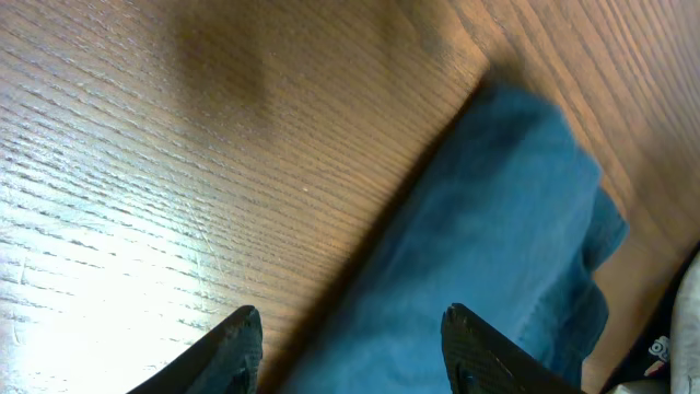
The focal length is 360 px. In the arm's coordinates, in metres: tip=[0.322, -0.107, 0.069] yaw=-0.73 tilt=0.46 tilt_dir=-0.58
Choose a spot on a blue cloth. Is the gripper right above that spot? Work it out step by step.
Blue cloth: at (506, 229)
Going straight down, the gripper lands at: (272, 210)
Error right in the picture ≈ 0.129 m
Error up in the picture ≈ -0.027 m
Picture right, in the arm's axes = (cos(yaw), sin(yaw)) = (cos(-0.73), sin(-0.73)) = (0.745, -0.667)
Picture up, in the arm's axes = (-sin(yaw), cos(yaw)) = (0.667, 0.745)
Move = error right × picture right + error up × picture up = 0.129 × (0.745, -0.667) + (-0.027) × (0.667, 0.745) = (0.078, -0.106) m
New position = tip + move = (0.322, -0.107) + (0.078, -0.106) = (0.400, -0.213) m
Length of the move = √(0.078² + (-0.106)²) = 0.132 m
Lined up (within 0.02 m)? 0.132 ≥ 0.02, so no
